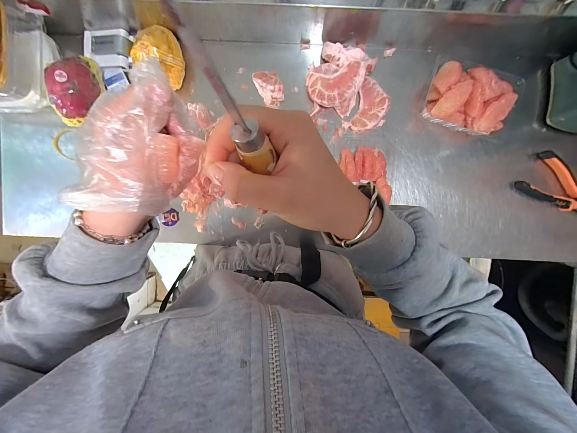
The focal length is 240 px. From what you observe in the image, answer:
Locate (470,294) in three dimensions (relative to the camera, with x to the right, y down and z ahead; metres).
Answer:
(0.186, 0.080, 0.249)

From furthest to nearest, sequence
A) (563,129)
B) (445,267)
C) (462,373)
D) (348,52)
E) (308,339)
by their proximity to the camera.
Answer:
(563,129) → (348,52) → (445,267) → (462,373) → (308,339)

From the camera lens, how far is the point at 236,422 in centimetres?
11.5

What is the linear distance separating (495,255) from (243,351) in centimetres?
61.0

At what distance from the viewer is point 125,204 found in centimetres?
17.2

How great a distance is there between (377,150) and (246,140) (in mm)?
410

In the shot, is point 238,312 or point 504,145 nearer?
point 238,312

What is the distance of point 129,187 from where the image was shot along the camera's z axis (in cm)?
16.9

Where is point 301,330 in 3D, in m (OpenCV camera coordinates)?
(0.008, 0.072, 0.154)

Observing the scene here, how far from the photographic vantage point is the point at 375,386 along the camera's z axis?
0.152 metres

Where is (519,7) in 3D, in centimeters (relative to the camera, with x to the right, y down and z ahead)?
(39.5, -35.7, 41.6)

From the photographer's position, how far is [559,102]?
48.0 cm

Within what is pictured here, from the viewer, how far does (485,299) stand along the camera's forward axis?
0.252 m

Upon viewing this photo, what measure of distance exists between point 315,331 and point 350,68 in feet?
1.519

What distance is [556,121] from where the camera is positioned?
487 mm

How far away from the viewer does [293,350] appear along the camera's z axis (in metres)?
0.140

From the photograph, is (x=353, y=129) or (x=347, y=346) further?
(x=353, y=129)

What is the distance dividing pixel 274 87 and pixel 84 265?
1.393 ft

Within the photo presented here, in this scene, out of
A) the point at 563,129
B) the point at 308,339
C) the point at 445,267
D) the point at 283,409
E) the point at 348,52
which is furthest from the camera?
the point at 563,129

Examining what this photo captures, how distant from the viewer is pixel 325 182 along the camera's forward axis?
0.169 m

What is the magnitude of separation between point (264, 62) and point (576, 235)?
2.502 feet

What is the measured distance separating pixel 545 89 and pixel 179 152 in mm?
730

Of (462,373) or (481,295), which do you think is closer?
(462,373)
